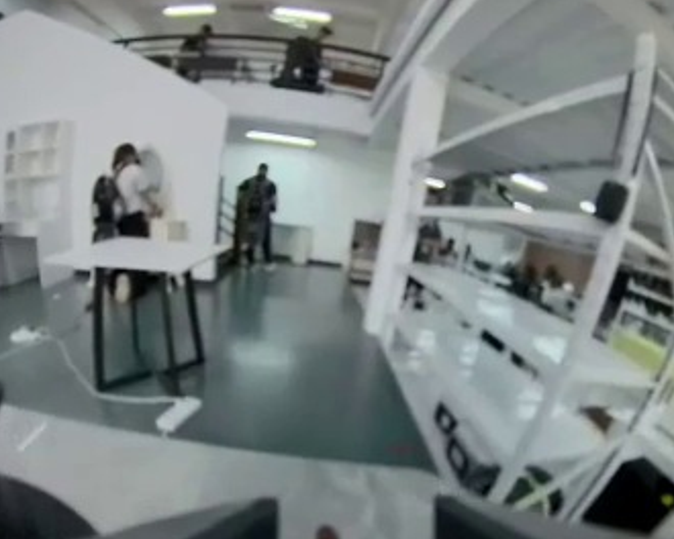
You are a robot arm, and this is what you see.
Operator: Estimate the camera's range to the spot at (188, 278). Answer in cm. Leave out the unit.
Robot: 166.6
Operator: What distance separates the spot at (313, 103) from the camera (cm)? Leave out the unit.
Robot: 461.2
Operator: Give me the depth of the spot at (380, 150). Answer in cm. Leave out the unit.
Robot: 586.2
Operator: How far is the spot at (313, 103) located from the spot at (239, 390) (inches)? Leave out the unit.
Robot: 172.9
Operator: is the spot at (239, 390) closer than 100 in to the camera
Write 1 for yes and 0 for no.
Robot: 1
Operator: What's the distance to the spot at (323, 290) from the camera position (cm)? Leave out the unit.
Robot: 420.7
